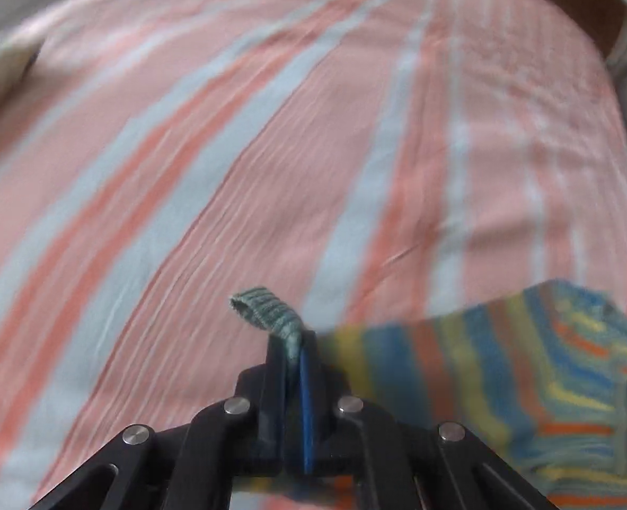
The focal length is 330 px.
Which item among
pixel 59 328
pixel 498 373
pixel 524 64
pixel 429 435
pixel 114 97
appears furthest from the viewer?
pixel 524 64

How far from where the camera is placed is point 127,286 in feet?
0.553

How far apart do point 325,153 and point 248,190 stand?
74 millimetres

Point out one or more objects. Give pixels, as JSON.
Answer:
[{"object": "sweater", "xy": [557, 384]}]

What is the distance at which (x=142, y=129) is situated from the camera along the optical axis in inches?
9.08

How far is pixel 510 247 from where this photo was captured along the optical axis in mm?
255

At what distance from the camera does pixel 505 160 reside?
0.325 meters

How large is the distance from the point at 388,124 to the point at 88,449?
346 mm

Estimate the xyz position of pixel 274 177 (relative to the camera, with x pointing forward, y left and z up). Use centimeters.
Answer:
(23.0, 2.8, 5.6)

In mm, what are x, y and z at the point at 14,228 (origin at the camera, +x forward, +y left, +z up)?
(163, 217, 20)

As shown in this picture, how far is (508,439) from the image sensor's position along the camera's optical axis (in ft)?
0.530

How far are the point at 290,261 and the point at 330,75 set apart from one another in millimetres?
238

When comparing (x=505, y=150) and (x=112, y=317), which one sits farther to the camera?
(x=505, y=150)

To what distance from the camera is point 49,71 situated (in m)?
0.261

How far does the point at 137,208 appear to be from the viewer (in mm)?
195

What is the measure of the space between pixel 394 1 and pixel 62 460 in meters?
0.923

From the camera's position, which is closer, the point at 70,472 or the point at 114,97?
the point at 70,472

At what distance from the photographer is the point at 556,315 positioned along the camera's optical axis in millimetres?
230
